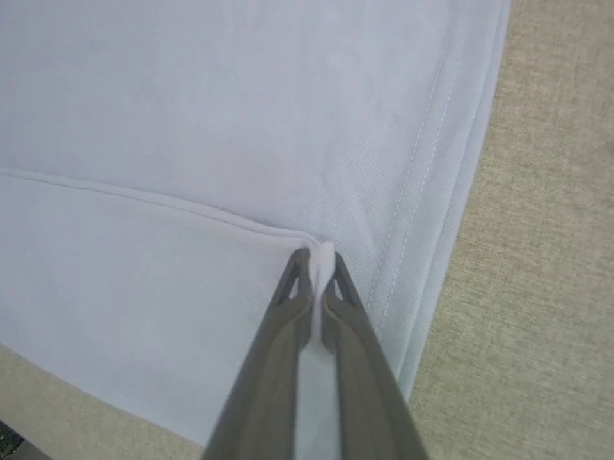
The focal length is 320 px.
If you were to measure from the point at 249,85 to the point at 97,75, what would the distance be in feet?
0.296

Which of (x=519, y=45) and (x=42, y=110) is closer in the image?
(x=519, y=45)

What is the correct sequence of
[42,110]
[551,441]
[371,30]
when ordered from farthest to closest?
[42,110], [371,30], [551,441]

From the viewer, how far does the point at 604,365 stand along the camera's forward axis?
0.106 meters

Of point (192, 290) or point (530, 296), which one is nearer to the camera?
point (530, 296)

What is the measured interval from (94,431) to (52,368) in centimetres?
3.9

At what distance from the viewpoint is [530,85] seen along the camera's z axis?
0.121m

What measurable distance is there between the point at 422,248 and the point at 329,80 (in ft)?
0.262

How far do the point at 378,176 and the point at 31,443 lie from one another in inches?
9.55

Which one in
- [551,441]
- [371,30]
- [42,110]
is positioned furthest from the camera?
[42,110]

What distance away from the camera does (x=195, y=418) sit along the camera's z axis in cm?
13.6

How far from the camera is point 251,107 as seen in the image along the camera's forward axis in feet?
0.467

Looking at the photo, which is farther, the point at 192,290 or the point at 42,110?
the point at 42,110

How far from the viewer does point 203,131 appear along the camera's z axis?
0.478 feet

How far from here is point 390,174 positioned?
0.125 metres

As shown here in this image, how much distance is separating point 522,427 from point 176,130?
0.186m

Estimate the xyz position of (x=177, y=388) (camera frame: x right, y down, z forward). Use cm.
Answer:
(-5.7, 7.0, 13.8)

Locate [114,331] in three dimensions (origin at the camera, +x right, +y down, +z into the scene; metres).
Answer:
(-0.091, 0.048, 0.147)

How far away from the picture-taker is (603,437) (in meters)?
0.105

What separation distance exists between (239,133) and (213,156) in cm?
1.6

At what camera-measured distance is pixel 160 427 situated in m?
0.143

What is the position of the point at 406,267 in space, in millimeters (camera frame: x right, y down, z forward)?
(38, 14, 121)

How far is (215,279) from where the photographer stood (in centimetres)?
13.6
